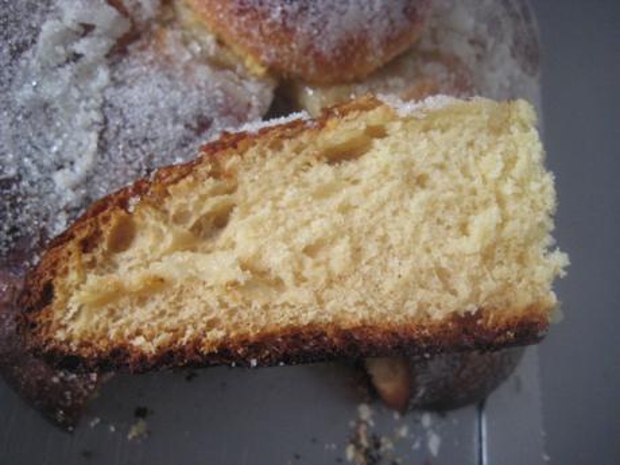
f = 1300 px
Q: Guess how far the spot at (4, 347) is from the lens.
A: Around 30.6 cm.
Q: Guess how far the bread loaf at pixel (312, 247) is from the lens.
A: Around 27.4 cm.
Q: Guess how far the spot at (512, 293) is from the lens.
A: Around 28.0 cm.
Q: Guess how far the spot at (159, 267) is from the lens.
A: Around 27.0 cm.
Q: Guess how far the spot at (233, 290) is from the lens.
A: Around 26.9 cm.
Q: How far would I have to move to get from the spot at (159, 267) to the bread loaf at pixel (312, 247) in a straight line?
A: 3.2 cm or so.
